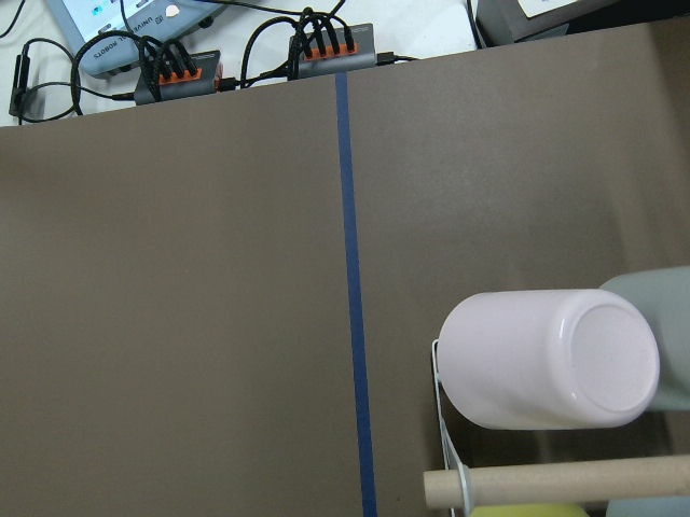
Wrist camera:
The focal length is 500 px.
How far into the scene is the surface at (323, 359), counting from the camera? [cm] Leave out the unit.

38.1

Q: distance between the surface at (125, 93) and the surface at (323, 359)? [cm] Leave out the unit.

41.0

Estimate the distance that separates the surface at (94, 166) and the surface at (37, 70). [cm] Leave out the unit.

26.2

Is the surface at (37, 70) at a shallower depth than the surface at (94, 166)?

no

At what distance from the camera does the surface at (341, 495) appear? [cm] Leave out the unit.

35.7

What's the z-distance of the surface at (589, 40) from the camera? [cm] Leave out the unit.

40.1

